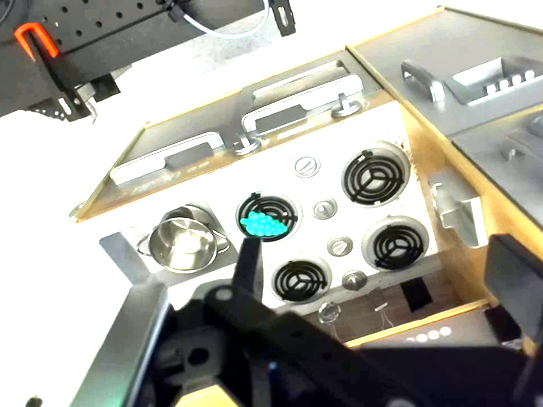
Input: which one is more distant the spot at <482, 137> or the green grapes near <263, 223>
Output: the green grapes near <263, 223>
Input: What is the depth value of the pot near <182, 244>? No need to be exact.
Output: roughly 82 centimetres
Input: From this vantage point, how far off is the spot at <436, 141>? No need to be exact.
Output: roughly 54 centimetres
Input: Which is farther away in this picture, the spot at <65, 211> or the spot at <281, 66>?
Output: the spot at <65, 211>
